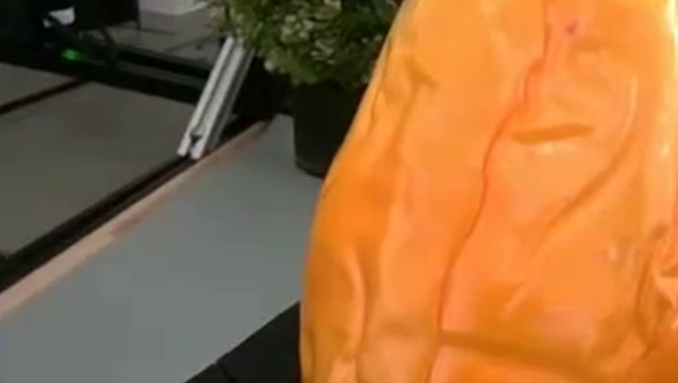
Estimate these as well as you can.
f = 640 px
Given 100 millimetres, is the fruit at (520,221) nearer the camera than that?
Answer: Yes.
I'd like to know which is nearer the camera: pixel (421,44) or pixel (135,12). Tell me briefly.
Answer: Pretty sure it's pixel (421,44).
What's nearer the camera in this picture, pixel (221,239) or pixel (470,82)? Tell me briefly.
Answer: Pixel (470,82), I think.
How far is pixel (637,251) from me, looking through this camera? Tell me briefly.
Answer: 65 millimetres from the camera.
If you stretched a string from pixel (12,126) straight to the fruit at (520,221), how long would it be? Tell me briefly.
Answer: Looks like 2942 millimetres.
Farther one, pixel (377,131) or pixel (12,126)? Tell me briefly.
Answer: Pixel (12,126) lies farther out.
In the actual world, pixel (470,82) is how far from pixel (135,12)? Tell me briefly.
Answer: Around 3669 millimetres.
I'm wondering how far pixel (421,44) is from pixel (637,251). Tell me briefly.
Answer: Roughly 34 millimetres in a straight line.
